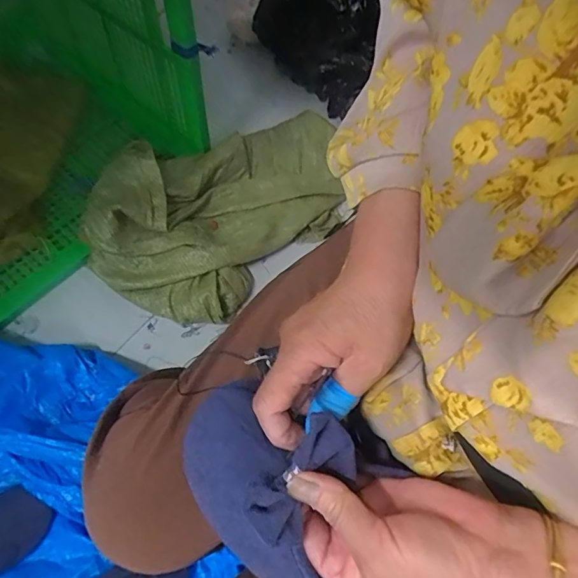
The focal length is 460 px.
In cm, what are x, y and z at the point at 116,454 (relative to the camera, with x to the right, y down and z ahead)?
(-13.0, 12.5, 34.9)

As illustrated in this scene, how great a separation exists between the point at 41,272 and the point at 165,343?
0.28m

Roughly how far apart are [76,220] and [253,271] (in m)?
0.38

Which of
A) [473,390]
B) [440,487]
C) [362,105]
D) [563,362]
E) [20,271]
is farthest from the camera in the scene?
[20,271]

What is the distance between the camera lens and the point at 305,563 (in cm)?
26.1

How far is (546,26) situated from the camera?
0.565 ft

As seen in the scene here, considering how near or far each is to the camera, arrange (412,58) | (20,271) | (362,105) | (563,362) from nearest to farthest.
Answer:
1. (563,362)
2. (412,58)
3. (362,105)
4. (20,271)

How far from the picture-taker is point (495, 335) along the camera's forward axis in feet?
0.64

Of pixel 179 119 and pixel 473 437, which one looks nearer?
pixel 473 437

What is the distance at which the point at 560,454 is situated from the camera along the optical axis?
17.9cm

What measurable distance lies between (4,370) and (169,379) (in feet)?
1.48

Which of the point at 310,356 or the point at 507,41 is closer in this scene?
the point at 507,41

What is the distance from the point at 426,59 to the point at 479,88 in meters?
0.12

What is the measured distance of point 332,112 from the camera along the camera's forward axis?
1114 mm

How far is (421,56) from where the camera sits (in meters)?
0.31

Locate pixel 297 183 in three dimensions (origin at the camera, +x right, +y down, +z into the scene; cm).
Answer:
(1.9, -22.7, 100.0)

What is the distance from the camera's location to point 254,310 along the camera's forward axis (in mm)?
403

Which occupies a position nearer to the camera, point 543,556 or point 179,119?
point 543,556

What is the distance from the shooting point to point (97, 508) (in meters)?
0.31

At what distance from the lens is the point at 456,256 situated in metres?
0.21

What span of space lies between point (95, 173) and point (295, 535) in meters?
0.94

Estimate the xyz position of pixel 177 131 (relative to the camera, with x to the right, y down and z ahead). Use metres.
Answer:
(-0.237, -0.334, 0.982)

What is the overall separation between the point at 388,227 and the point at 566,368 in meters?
0.14
